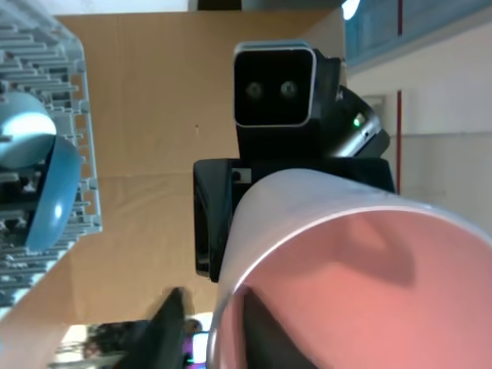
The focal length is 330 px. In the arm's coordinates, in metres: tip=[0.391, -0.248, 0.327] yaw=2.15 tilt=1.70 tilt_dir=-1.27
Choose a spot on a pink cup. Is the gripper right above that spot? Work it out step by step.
Pink cup: pixel (385, 282)
Going straight down, the gripper lands at: (210, 302)
Offset right in the picture ≈ -0.011 m (measured parallel to the ground, though from here the point appears right of the landing spot)
Offset up in the picture ≈ 0.019 m
Picture right, in the arm's axes = (cos(yaw), sin(yaw)) = (cos(2.15), sin(2.15)) = (-0.547, 0.837)
Picture up, in the arm's axes = (-sin(yaw), cos(yaw)) = (-0.837, -0.547)
Move = offset right × picture right + offset up × picture up = -0.011 × (-0.547, 0.837) + 0.019 × (-0.837, -0.547) = (-0.010, -0.020) m
New position = tip + move = (0.391, -0.248) + (-0.010, -0.020) = (0.381, -0.268) m
Length of the move = √((-0.010)² + (-0.020)²) = 0.022 m
Lined up (within 0.02 m)? 0.022 ≥ 0.02, so no
